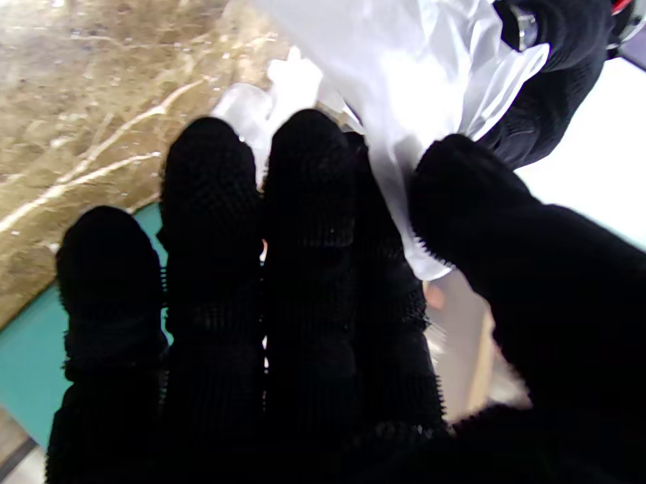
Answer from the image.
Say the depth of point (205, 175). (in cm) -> Relative to the camera, point (205, 175) sits at a depth of 7.7 cm.
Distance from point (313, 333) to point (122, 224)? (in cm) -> The vector from point (122, 224) to point (313, 333) has a length of 5.2 cm.
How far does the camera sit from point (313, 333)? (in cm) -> Point (313, 333) has a depth from the camera of 8.6 cm.
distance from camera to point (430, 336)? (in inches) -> From where the picture was taken, point (430, 336) is about 34.1 in away.
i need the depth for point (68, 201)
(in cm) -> Point (68, 201) is at a depth of 26.6 cm.
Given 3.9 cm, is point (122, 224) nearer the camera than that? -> No.
